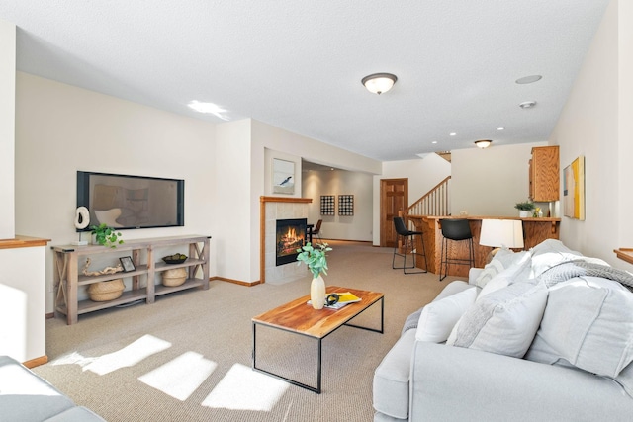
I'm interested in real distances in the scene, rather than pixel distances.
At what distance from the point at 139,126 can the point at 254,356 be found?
3.40m

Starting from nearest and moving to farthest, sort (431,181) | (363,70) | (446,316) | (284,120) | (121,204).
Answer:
(446,316)
(363,70)
(121,204)
(284,120)
(431,181)

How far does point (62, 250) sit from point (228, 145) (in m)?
2.57

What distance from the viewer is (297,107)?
14.2ft

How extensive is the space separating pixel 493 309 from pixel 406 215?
6115mm

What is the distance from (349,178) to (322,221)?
1800 millimetres

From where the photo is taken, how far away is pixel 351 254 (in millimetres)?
8070

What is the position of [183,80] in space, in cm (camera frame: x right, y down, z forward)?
(-139, -136, 344)

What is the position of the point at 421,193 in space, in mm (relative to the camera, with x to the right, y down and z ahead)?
(2920, -494, 9141)

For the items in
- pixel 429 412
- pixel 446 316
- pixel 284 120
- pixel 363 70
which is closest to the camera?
pixel 429 412

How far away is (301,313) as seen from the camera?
239 cm

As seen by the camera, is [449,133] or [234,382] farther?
[449,133]

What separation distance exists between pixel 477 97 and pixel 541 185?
5.79ft

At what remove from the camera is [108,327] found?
10.4ft

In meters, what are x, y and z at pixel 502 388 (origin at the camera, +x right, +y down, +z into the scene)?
(0.64, 0.61, 1.13)

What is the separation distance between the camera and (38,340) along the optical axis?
2436mm

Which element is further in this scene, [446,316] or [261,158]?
[261,158]

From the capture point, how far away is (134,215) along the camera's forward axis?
4176 mm

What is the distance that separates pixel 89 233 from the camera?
3.77 metres

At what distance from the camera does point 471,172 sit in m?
7.18

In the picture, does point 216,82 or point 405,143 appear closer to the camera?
point 216,82

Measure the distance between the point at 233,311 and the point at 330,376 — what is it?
5.61ft

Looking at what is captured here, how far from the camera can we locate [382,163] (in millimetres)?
9461
